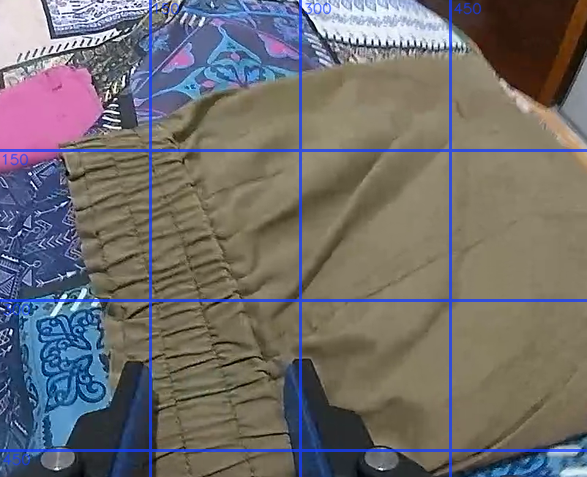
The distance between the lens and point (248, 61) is 37.1 centimetres.
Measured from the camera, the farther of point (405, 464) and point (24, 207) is point (24, 207).
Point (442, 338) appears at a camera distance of 15.1 centimetres.
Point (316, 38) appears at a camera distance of 41.8 centimetres.
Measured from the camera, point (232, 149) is 21.8 centimetres away.
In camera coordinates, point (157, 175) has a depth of 19.2 centimetres.
